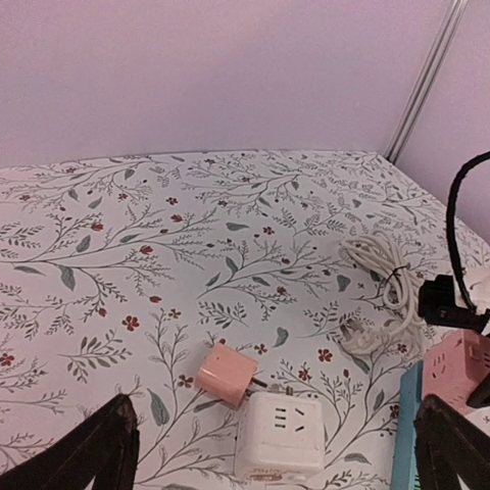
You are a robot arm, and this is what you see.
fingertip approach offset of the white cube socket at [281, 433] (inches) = 3.0
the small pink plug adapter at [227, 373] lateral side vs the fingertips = left
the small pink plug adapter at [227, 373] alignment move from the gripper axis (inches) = 1.6 left / 5.0 down
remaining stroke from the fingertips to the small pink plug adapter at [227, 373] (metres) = 0.139
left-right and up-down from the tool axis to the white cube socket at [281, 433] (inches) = 0.1 right / 4.8 down
